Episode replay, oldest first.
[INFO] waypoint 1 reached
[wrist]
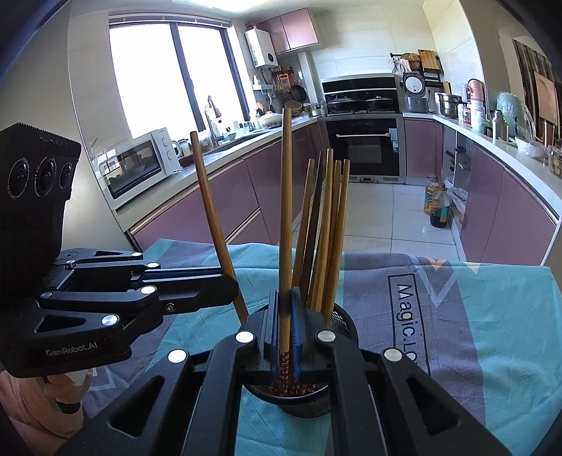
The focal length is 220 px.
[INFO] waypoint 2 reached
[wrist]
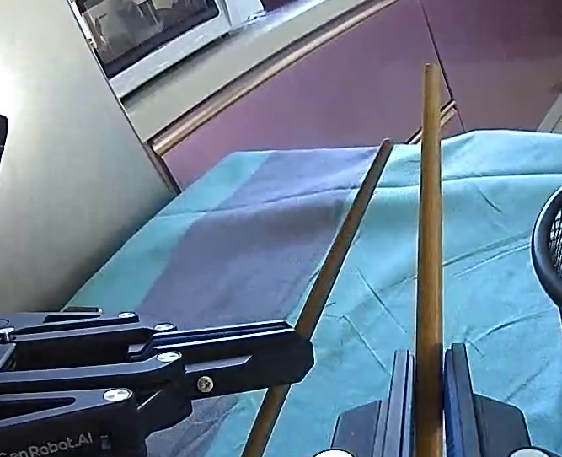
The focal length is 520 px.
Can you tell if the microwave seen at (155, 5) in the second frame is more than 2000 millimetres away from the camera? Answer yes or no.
no
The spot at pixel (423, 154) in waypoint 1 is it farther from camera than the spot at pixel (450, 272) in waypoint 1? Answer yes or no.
yes
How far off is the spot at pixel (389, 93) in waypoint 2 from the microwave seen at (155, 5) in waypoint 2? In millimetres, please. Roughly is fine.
I'd say 509 millimetres.
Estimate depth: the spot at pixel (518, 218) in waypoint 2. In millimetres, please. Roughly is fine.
The spot at pixel (518, 218) in waypoint 2 sits about 264 millimetres away.
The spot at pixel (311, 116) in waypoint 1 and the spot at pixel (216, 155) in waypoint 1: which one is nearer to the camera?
The spot at pixel (216, 155) in waypoint 1, by the look of it.
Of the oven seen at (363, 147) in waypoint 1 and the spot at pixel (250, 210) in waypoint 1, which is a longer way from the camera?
The oven seen at (363, 147) in waypoint 1, by depth.
